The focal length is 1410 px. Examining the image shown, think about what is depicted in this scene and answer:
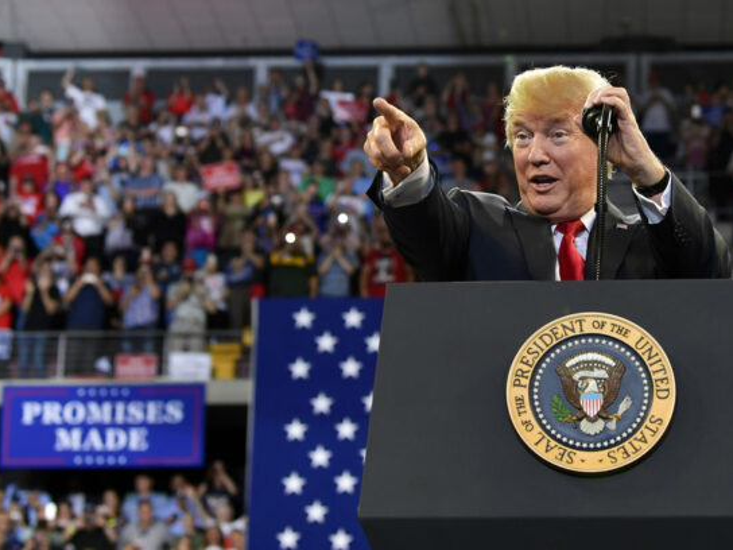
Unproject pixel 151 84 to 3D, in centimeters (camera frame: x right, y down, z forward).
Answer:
(-262, -232, 1726)

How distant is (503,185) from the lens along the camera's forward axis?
35.7ft

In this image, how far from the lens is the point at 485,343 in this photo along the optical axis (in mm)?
1472

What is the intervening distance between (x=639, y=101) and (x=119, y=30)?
261 inches

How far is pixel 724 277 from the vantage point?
1.84 m

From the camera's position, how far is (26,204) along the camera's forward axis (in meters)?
12.7

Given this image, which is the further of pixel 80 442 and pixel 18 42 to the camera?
pixel 18 42

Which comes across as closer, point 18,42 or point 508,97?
point 508,97

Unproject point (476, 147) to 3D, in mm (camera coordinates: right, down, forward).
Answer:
(963, -1117, 12348)

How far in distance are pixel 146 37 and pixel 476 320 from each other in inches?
632

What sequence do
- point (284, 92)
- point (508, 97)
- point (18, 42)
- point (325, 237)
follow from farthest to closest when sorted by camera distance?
point (18, 42)
point (284, 92)
point (325, 237)
point (508, 97)

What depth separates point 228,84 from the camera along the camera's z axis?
17.0 metres

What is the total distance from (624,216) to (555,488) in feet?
2.36

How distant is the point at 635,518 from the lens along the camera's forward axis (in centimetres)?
137

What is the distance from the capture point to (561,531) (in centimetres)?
139

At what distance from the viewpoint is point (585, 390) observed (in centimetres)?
142

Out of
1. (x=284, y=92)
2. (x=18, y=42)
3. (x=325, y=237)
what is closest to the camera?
(x=325, y=237)

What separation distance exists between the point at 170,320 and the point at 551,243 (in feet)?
32.7

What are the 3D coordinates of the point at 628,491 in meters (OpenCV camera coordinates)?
(0.26, 0.21, 1.39)

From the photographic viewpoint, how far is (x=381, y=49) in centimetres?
1672

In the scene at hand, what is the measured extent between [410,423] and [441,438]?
0.04m

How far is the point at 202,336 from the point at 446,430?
10368 mm
